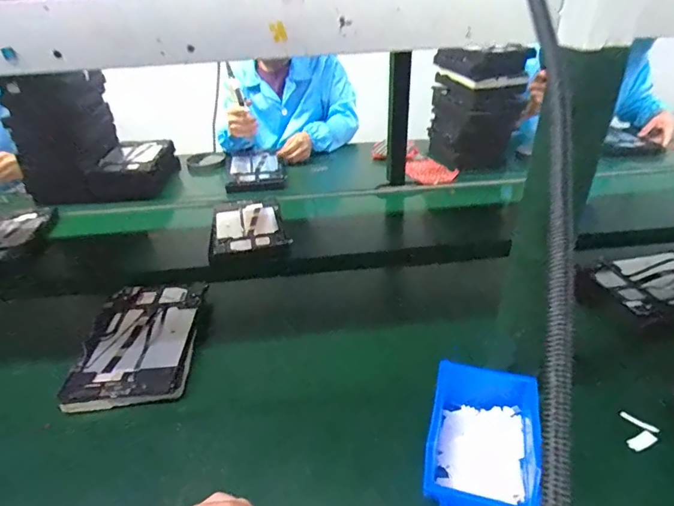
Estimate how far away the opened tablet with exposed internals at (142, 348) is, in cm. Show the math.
Opposite edges: (60, 409), (207, 285)
Physical size: about 29.7 cm
Size in pixels = sqrt((207 - 60)^2 + (409 - 285)^2) = 192 px
Focal length: about 440 px
Distance = focal length * physical size / size in pixels = 440 * 29.7 / 192 = 68.1 cm
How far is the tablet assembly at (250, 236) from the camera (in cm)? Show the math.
Opposite edges: (209, 240), (293, 240)
Physical size: about 18.7 cm
Size in pixels = 293 - 209 = 84 px
Distance = focal length * physical size / size in pixels = 440 * 18.7 / 84 = 98.0 cm
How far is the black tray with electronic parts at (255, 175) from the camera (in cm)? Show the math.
Opposite edges: (225, 184), (286, 178)
Physical size: about 17.3 cm
Size in pixels = sqrt((286 - 225)^2 + (184 - 178)^2) = 61 px
Distance = focal length * physical size / size in pixels = 440 * 17.3 / 61 = 124.8 cm
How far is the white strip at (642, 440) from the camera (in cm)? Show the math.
Opposite edges: (630, 448), (654, 434)
Physical size: about 3.2 cm
Size in pixels = sqrt((654 - 630)^2 + (448 - 434)^2) = 28 px
Distance = focal length * physical size / size in pixels = 440 * 3.2 / 28 = 50.3 cm
